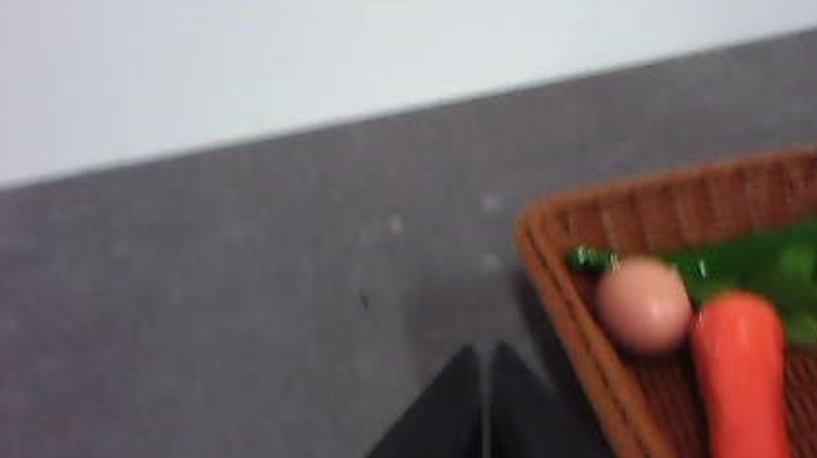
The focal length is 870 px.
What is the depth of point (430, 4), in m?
0.727
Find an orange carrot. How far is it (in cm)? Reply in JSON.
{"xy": [752, 437], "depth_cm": 32.1}
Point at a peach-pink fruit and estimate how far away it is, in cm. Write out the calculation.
Location: (644, 305)
Edge pixels: (644, 256), (644, 355)
Size in pixels = 355 - 256 = 99 px
True size ≈ 4.5 cm
Distance = focal length · true size / size in pixels = 870 · 4.5 / 99 = 39.5 cm
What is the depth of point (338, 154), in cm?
68.5
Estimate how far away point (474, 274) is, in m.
0.514
